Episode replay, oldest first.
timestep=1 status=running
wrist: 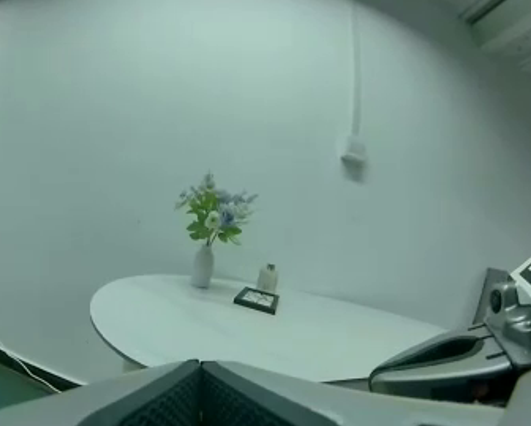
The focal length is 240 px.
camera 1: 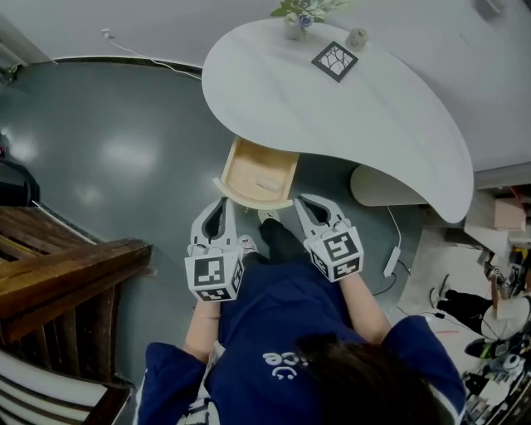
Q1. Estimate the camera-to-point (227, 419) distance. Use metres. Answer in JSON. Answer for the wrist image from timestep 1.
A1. {"result_m": 0.074}

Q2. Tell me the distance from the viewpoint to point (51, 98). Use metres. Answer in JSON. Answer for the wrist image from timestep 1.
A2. {"result_m": 0.721}

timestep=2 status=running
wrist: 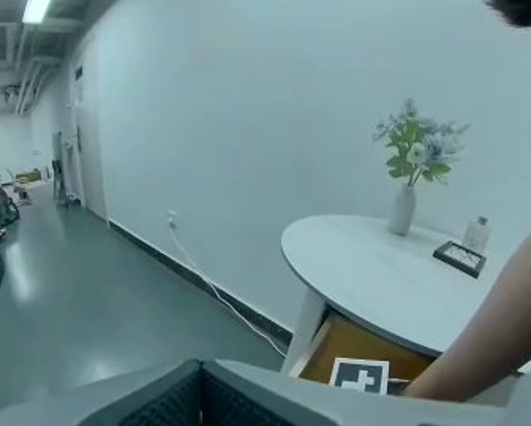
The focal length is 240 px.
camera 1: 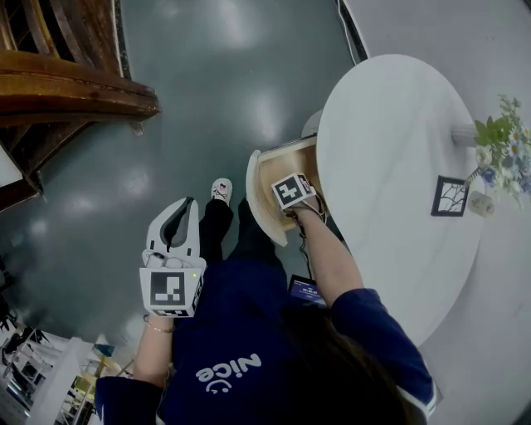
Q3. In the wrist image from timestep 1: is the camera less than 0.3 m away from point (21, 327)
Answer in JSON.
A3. {"result": false}

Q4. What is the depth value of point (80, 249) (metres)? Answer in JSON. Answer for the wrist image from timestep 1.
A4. {"result_m": 0.724}

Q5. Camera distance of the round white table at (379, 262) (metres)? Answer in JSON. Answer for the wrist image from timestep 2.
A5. {"result_m": 0.458}

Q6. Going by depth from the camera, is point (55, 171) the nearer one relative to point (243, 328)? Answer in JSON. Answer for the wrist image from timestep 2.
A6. {"result": false}

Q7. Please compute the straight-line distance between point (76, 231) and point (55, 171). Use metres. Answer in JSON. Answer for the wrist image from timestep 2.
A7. {"result_m": 1.339}

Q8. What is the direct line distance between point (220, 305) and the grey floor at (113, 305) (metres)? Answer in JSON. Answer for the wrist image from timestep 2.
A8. {"result_m": 0.654}

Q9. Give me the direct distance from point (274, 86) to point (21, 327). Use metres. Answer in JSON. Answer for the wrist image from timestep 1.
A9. {"result_m": 1.531}

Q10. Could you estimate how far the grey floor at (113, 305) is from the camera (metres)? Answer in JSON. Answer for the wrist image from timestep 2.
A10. {"result_m": 1.122}

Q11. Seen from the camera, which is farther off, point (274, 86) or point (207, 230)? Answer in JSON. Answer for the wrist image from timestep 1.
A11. {"result": "point (274, 86)"}

